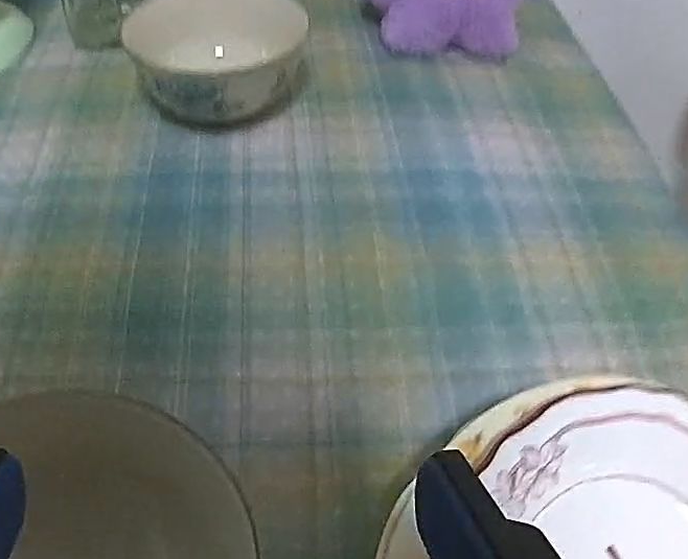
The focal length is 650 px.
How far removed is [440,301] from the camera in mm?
347

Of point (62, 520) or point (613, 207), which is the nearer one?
point (62, 520)

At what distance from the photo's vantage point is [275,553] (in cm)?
25.5

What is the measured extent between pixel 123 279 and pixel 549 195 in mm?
273

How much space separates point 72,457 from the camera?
0.637 ft

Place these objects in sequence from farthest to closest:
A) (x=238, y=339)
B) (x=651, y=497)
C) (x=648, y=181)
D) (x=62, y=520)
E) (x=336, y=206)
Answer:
(x=648, y=181), (x=336, y=206), (x=238, y=339), (x=651, y=497), (x=62, y=520)

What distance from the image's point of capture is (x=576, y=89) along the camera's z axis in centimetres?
49.8

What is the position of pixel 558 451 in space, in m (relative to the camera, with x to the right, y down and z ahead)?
(0.090, 0.068, 0.247)

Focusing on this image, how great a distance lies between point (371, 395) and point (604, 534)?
0.13 metres

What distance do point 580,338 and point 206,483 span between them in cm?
23.3

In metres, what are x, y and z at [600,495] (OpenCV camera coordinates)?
(0.114, 0.090, 0.252)

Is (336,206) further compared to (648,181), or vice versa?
(648,181)

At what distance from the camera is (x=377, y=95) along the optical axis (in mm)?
462

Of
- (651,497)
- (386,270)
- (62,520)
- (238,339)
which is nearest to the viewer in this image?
(62,520)

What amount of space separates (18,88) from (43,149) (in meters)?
0.09

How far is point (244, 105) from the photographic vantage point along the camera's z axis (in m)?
0.39

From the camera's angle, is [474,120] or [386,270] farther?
[474,120]

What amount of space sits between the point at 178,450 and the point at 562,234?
0.28m

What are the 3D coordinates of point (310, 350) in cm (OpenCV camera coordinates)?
(-1.7, 3.5, 32.0)

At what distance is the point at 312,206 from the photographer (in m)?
0.38

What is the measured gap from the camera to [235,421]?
29.2cm

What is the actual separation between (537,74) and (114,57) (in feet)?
1.15

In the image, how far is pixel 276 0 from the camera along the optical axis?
0.42 meters
